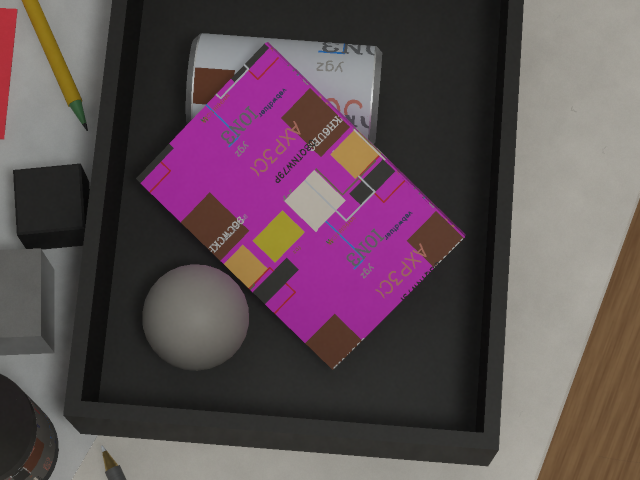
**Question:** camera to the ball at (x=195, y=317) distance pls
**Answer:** It's roughly 1082 millimeters from the lens.

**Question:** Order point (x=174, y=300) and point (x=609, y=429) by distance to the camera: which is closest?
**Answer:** Point (x=174, y=300) is nearer the lens.

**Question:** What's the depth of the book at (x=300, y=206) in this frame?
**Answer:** I'd say 1114 millimeters.

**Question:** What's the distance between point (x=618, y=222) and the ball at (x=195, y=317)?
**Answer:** About 291 millimeters, straight-line.

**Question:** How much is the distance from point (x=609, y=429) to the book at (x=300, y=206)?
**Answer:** Just about 786 millimeters.

